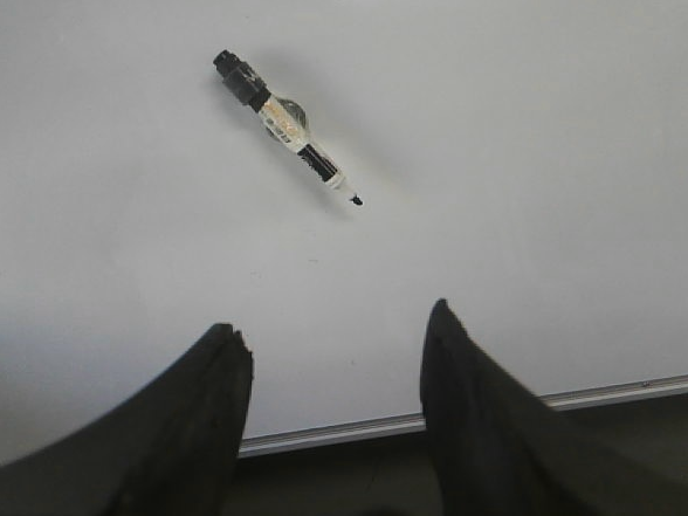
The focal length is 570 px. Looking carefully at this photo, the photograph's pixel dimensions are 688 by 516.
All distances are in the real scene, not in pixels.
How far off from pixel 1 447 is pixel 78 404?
0.263 ft

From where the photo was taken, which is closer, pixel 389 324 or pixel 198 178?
pixel 198 178

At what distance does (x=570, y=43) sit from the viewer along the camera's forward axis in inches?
15.41

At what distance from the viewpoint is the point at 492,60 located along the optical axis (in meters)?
0.39

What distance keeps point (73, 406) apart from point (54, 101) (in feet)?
0.81

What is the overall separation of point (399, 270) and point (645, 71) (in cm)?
22.3

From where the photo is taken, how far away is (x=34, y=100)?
0.38 m

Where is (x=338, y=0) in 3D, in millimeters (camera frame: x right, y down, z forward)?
(-3, -169, 372)

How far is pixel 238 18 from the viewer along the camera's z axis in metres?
0.37

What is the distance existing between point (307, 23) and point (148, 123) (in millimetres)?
129

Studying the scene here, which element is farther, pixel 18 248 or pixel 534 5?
pixel 18 248

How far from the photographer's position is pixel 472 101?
403mm

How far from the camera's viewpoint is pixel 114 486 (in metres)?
0.06

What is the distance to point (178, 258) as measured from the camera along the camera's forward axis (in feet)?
1.42

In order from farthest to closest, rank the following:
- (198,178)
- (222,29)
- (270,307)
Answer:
1. (270,307)
2. (198,178)
3. (222,29)

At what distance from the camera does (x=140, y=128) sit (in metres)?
0.40

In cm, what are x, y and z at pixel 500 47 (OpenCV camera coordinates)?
(10.7, -14.4, 39.0)

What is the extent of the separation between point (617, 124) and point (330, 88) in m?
0.21

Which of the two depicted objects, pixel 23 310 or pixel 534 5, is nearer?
pixel 534 5

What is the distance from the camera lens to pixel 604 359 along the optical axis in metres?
0.49

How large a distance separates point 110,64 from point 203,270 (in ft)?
0.52

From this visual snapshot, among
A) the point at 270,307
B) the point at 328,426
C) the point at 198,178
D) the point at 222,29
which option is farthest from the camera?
the point at 328,426

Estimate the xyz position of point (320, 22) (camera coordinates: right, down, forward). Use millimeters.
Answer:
(-16, -157, 377)
